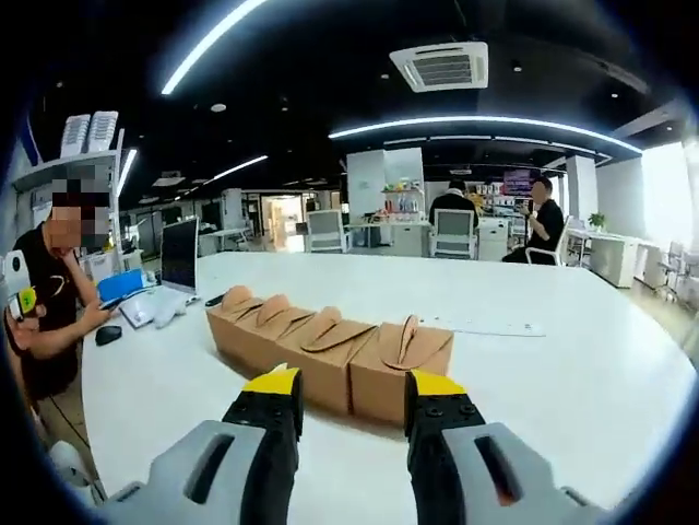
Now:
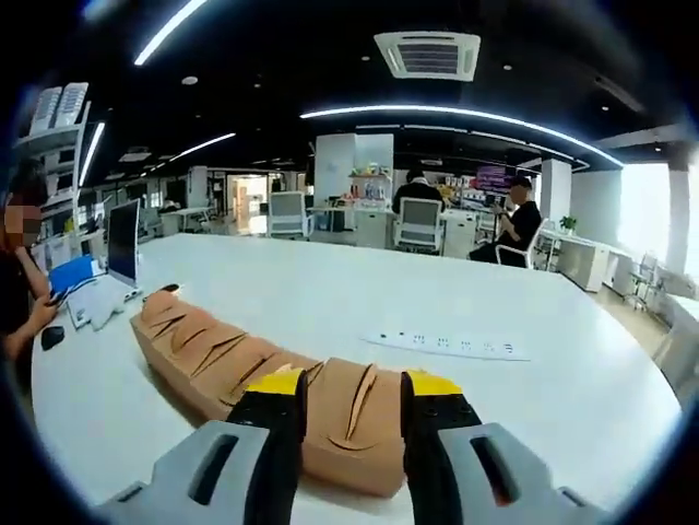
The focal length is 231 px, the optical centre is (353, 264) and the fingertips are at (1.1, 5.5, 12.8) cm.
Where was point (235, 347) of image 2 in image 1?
[309, 321]
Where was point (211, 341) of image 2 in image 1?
[290, 318]
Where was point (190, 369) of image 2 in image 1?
[274, 336]
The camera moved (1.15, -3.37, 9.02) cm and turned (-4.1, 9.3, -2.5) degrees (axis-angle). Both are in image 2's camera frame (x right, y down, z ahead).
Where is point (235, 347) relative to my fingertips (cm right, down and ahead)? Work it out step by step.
Match in image 1: (309, 321)
Lens distortion: too large to triangulate
Depth by eye ≈ 20.1 cm
Right of the camera ≈ -12.0 cm
Down from the camera ≈ 8.4 cm
Offset = (right, down, depth) − fingertips = (-12.0, 8.4, 20.1) − (1.1, 5.5, 12.8) = (-13.1, 2.9, 7.3) cm
Would the fingertips close on that exact spot? no
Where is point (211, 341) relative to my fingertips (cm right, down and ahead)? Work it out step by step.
Match in image 1: (290, 318)
Lens distortion: too large to triangulate
Depth by eye ≈ 20.4 cm
Right of the camera ≈ -15.4 cm
Down from the camera ≈ 8.4 cm
Offset = (right, down, depth) − fingertips = (-15.4, 8.4, 20.4) − (1.1, 5.5, 12.8) = (-16.5, 2.9, 7.6) cm
Would the fingertips close on that exact spot? no
